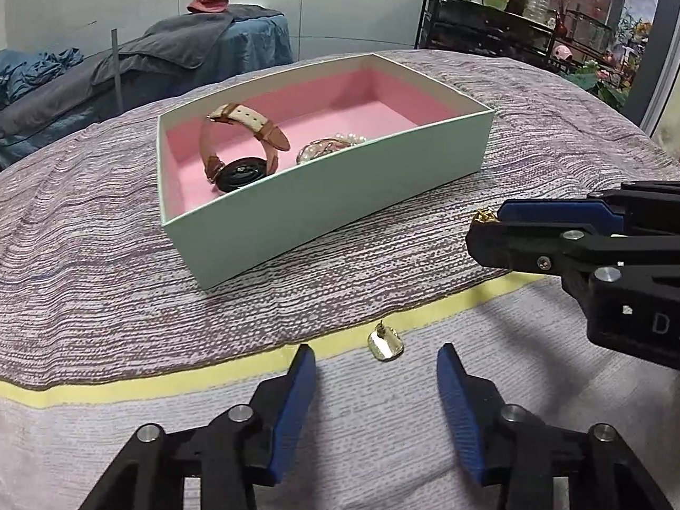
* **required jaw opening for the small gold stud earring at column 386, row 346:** 1.5 centimeters
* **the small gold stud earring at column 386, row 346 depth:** 13.4 centimeters
